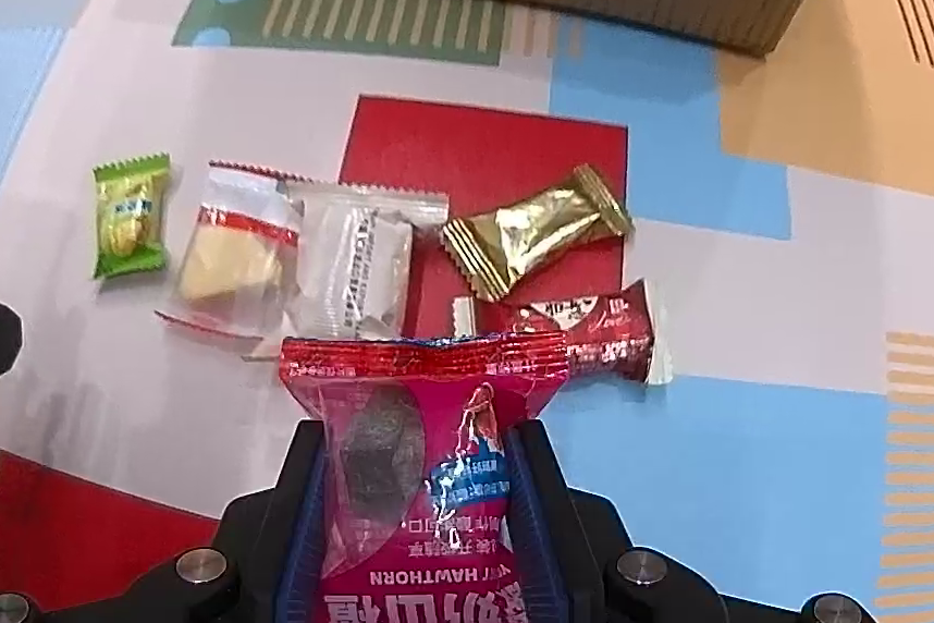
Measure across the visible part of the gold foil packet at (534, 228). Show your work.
Physical size ≈ 5.5 cm
Opposite edges: (458, 268), (610, 190)
Apparent size = √((610 − 458)² + (268 − 190)²) = 171 px
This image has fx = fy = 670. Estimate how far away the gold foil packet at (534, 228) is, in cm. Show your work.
Depth = focal length × physical size / apparent size = 670 × 5.5 / 171 = 21.5 cm
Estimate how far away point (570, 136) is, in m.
0.22
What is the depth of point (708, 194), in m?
0.21
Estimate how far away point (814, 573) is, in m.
0.16
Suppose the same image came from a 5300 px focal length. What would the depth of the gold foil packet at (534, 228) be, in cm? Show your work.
Depth = focal length × physical size / apparent size = 5300 × 5.5 / 171 = 170.5 cm
